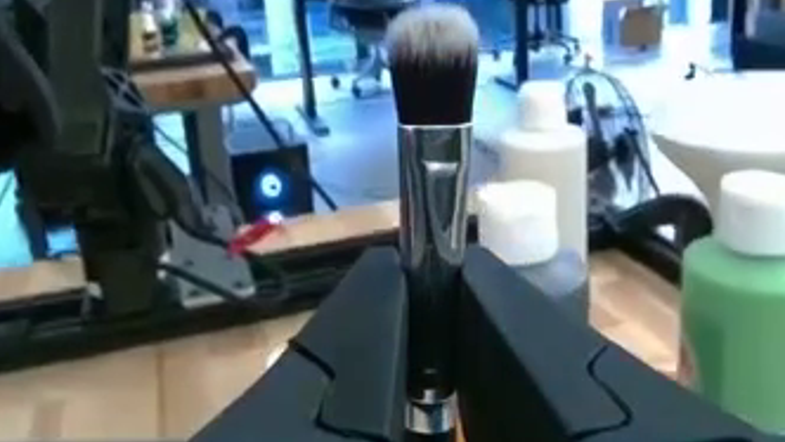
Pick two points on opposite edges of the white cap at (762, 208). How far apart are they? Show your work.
True span ≈ 2.9 cm
Opposite edges: (757, 256), (766, 171)
Span in pixels = √((766 - 757)² + (256 - 171)²) = 85 px
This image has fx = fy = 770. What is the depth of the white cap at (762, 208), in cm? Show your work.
Depth = focal length × true span / span in pixels = 770 × 2.9 / 85 = 26.3 cm
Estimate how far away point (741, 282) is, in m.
0.25
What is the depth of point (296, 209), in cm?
226.3
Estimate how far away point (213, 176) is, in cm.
173.6
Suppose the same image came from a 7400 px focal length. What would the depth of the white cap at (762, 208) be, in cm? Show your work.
Depth = focal length × true span / span in pixels = 7400 × 2.9 / 85 = 252.5 cm
